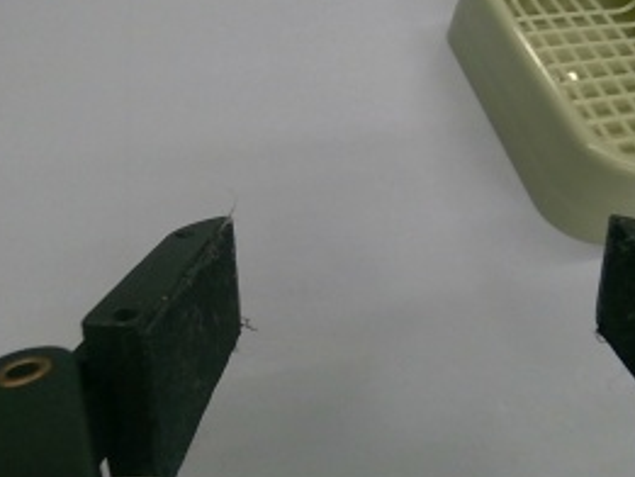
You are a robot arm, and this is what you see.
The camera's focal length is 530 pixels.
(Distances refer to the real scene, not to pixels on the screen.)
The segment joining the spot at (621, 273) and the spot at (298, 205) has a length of 0.10 m.
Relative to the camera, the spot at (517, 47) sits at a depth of 0.17 m.
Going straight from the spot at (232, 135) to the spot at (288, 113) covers 0.02 m.
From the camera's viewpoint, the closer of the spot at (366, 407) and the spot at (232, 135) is the spot at (366, 407).
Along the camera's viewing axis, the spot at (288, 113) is 0.19 m out.
